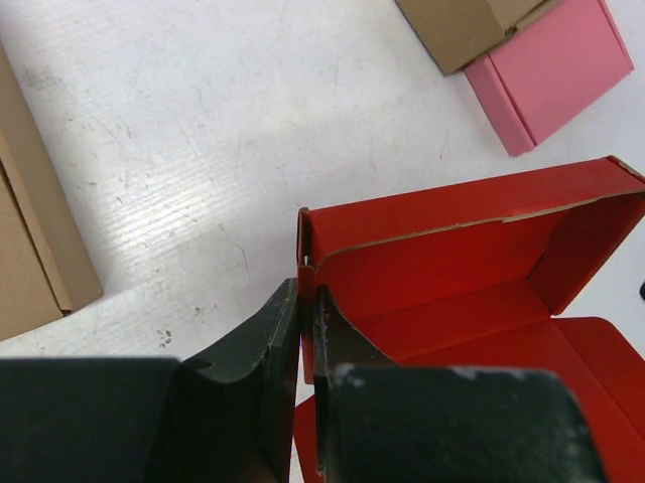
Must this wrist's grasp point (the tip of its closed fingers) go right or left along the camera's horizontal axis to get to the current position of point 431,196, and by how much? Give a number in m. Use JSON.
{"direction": "right", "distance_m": 0.044}

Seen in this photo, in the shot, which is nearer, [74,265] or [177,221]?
[74,265]

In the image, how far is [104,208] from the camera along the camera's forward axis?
24.4 centimetres

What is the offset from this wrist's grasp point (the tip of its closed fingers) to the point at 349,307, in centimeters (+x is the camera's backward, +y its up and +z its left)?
(-4.1, -1.2, -1.9)

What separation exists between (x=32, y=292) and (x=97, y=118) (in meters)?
0.117

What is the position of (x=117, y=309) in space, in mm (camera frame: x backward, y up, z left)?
(-248, -40, 128)

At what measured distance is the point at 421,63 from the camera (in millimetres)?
301

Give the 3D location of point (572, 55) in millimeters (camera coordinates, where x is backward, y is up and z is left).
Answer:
(-308, 150, -199)

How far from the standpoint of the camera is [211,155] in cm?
26.1

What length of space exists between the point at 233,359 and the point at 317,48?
0.849ft

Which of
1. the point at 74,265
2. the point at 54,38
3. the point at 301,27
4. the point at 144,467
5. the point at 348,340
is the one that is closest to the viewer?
the point at 144,467

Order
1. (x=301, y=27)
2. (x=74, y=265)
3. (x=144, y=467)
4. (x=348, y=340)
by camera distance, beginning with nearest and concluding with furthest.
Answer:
(x=144, y=467), (x=348, y=340), (x=74, y=265), (x=301, y=27)

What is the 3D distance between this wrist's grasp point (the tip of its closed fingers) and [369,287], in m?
0.045

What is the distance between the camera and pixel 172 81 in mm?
253

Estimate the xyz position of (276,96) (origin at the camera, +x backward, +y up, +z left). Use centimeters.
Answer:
(-27.1, 10.3, 3.0)

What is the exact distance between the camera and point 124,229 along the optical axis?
0.813 feet

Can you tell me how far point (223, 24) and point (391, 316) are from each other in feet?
0.710

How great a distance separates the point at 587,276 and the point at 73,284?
0.246m

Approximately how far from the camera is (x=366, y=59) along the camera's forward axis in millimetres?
289

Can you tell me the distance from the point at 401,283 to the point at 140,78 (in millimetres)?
204

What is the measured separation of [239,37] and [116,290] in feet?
0.603

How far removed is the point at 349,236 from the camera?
12.7 cm

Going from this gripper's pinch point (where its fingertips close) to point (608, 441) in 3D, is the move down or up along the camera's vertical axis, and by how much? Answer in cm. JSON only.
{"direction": "down", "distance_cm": 6.1}

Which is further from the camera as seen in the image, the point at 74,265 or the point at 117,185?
the point at 117,185

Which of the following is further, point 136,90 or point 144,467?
point 136,90

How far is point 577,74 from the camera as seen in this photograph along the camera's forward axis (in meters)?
0.310

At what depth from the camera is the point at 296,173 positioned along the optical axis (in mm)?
277
